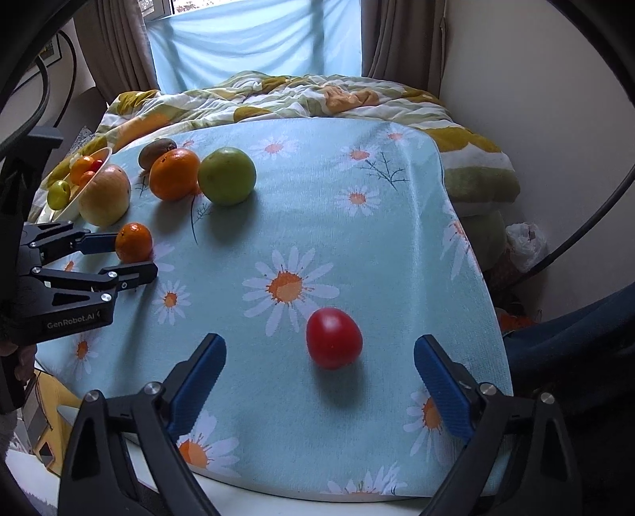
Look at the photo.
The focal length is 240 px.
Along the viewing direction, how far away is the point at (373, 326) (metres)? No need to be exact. Approximately 0.15 metres
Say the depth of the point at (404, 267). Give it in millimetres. Approximately 168 millimetres
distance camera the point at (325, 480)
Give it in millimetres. Approximately 96 millimetres
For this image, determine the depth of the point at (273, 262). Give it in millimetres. Approximately 173 millimetres
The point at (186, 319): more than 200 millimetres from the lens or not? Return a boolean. False
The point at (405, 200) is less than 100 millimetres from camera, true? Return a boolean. False
